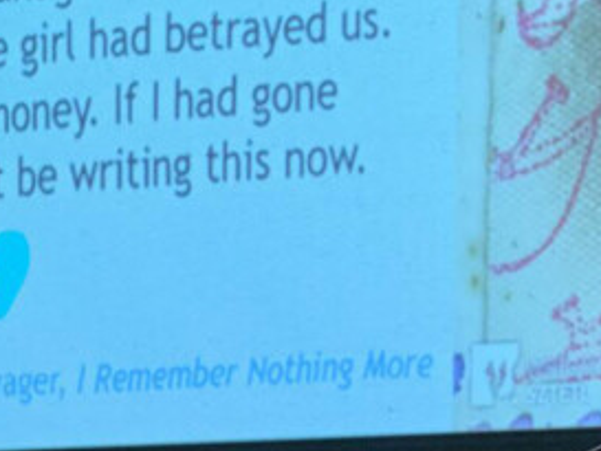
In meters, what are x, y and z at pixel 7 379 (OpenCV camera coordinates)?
(-0.57, 0.30, 10.06)

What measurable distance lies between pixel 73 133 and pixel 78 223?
0.60 feet

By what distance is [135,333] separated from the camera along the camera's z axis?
9.94 m

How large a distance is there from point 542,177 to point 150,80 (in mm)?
942

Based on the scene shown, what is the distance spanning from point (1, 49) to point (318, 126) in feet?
2.66

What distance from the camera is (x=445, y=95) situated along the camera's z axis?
9.62m

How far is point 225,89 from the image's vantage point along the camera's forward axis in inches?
390

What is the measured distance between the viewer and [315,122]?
979 centimetres

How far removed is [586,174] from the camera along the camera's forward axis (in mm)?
9396

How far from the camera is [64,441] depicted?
9.91 meters

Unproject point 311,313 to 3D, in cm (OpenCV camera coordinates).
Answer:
(2, 16, 968)

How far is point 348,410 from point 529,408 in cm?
40

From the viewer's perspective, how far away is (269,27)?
987 centimetres

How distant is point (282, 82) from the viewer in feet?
32.3

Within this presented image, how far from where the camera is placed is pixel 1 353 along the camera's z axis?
10084 mm

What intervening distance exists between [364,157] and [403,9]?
0.94 feet

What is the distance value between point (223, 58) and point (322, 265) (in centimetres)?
49

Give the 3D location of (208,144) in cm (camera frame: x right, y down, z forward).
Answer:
(-18, -16, 994)
